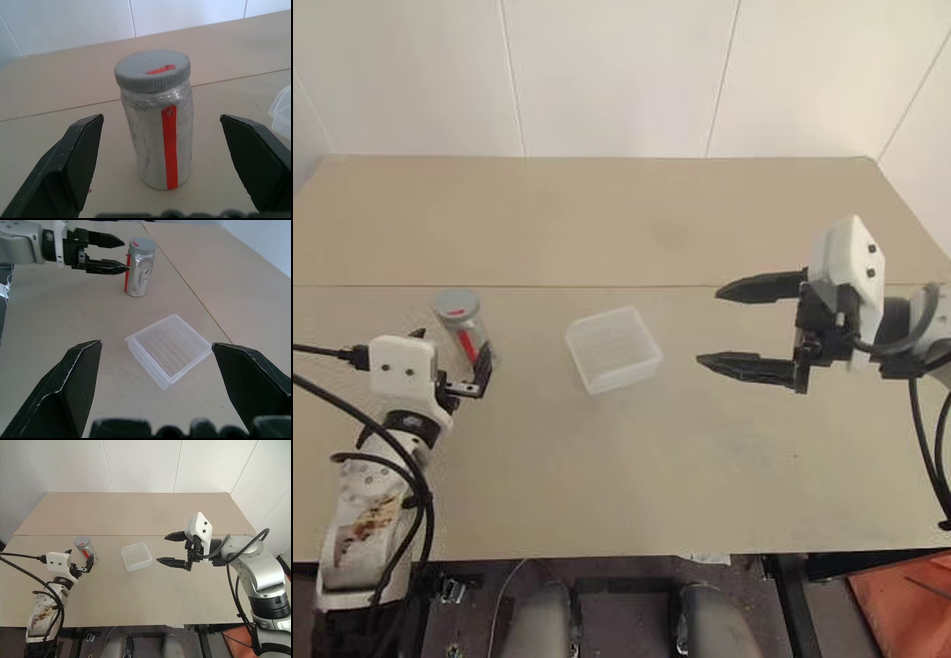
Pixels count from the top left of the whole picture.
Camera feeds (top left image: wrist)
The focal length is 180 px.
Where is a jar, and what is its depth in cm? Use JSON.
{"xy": [154, 149], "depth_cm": 13.6}
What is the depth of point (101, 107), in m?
0.297
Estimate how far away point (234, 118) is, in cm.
8.8
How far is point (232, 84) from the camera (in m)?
0.300
